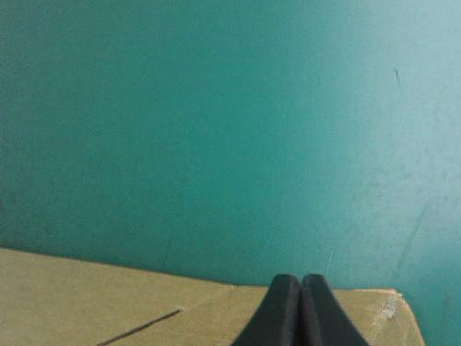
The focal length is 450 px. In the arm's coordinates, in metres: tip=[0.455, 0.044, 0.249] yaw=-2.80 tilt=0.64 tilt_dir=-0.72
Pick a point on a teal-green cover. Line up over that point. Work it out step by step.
Teal-green cover: pixel (365, 137)
Spot straight below the gripper: (388, 291)
Offset right in the image ~ -0.012 m
Offset up in the image ~ 0.097 m
Image right, in the arm's axes = (cos(yaw), sin(yaw)) = (cos(-2.80), sin(-2.80)) = (-0.942, -0.335)
Image up, in the arm's axes = (-sin(yaw), cos(yaw)) = (0.335, -0.942)
Move = offset right * image right + offset up * image up = -0.012 * (-0.942, -0.335) + 0.097 * (0.335, -0.942) = (0.044, -0.087) m
Goal = tip + move = (0.455, 0.044) + (0.044, -0.087) = (0.499, -0.043) m
Length of the move = sqrt(0.044**2 + (-0.087)**2) = 0.097 m
Lined up to begin with (within 0.02 m)? 0.097 >= 0.02, so no
